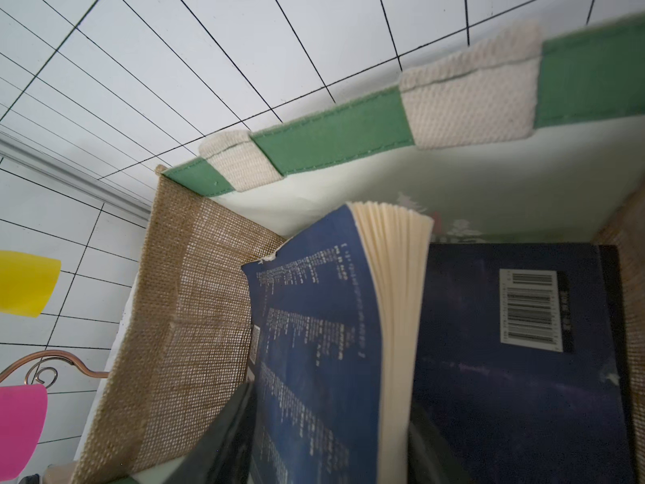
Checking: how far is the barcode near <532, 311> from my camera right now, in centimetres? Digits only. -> 14.4
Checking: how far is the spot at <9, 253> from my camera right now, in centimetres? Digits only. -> 37.9
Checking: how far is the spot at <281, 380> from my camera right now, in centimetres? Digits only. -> 10.9
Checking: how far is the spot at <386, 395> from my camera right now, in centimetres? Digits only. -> 6.5
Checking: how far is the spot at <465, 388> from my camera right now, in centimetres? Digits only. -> 14.6
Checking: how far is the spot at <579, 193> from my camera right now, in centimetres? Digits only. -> 11.6
